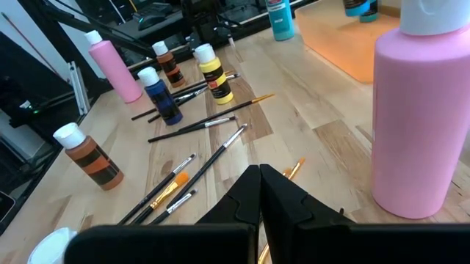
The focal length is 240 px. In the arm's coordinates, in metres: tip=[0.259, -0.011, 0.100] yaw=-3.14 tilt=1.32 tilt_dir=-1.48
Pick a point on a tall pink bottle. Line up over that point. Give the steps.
Tall pink bottle: pixel (418, 110)
Where the gripper would land: below the image
Error right in the image ≈ 0.087 m
Error up in the image ≈ 0.033 m
Image right, in the arm's axes = (cos(yaw), sin(yaw)) = (cos(-3.14), sin(-3.14)) = (-1.000, -0.002)
Image up, in the arm's axes = (-sin(yaw), cos(yaw)) = (0.002, -1.000)
Move = error right · image right + error up · image up = 0.087 · (-1.000, -0.002) + 0.033 · (0.002, -1.000) = (-0.087, -0.033) m
Goal = tip + move = (0.259, -0.011) + (-0.087, -0.033) = (0.172, -0.044) m
Length of the move = √((-0.087)² + (-0.033)²) = 0.093 m
Lined up already (within 0.02 m)? 0.093 ≥ 0.02, so no
